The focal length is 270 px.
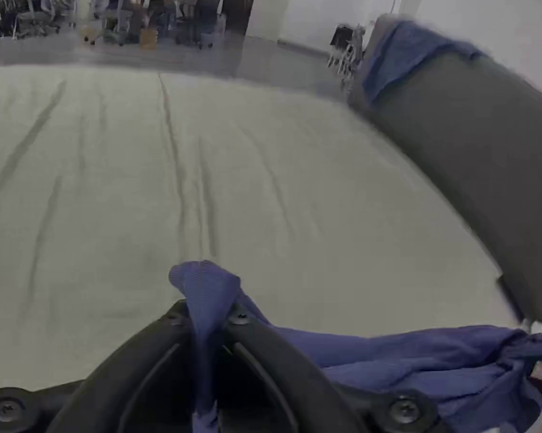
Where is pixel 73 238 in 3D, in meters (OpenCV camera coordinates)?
(-0.283, 0.041, 0.324)

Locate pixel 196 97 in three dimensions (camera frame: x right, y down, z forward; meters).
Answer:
(-0.232, -0.390, 0.810)

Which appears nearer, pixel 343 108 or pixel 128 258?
pixel 128 258

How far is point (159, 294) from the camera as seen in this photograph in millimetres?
332

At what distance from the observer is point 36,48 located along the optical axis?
2.053 m

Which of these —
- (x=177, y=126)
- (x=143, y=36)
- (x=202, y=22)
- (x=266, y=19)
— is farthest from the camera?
(x=266, y=19)

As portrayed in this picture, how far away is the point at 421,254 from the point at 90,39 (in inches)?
167.19

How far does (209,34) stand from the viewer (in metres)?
3.719

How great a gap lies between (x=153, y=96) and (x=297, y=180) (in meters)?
0.518

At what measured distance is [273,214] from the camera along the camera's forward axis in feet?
1.728

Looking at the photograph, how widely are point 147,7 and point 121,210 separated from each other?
422.0cm

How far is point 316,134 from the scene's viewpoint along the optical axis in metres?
0.891

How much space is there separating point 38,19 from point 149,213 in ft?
15.187

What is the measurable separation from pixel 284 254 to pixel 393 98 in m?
0.947

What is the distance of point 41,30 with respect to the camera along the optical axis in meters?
2.387

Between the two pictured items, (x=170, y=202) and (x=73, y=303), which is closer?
(x=73, y=303)

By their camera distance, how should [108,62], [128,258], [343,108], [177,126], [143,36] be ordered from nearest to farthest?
[128,258]
[177,126]
[343,108]
[108,62]
[143,36]

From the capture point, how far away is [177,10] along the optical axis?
10.653ft

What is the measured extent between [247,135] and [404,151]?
70.6 cm

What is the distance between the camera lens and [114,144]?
0.500 m

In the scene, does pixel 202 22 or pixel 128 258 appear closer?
pixel 128 258

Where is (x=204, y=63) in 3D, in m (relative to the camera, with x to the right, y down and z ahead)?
(-0.785, -1.971, 3.038)

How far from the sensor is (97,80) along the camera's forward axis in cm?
70.5
